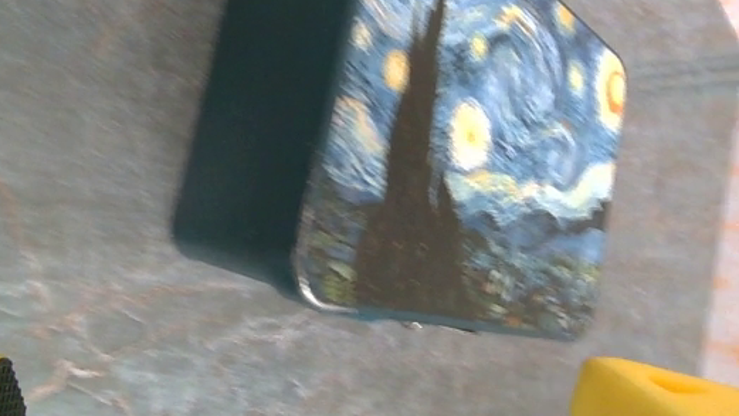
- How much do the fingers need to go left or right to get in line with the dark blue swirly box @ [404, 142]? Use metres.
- 0.032 metres to the right or so.
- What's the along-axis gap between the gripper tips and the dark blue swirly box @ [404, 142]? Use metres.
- The dark blue swirly box @ [404, 142] is 0.080 metres ahead.
